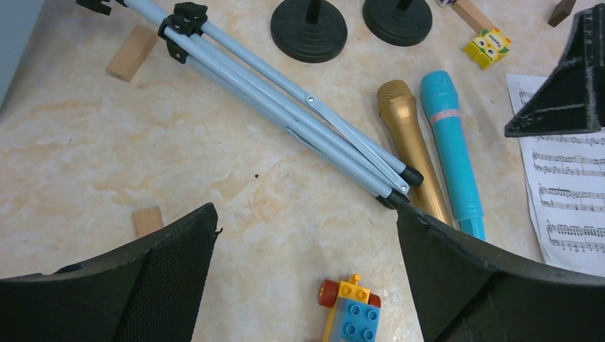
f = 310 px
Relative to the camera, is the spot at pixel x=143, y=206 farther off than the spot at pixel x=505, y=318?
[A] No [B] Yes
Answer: B
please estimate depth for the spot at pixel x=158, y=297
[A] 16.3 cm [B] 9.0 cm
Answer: B
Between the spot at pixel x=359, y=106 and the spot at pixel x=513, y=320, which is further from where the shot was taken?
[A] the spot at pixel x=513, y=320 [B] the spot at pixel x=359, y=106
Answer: B
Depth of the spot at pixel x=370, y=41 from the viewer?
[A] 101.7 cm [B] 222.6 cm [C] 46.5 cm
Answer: C
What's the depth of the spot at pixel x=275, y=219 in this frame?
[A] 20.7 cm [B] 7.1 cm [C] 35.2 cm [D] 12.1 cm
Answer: C
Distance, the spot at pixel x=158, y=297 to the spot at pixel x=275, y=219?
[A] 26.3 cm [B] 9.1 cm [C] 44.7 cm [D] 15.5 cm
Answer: A
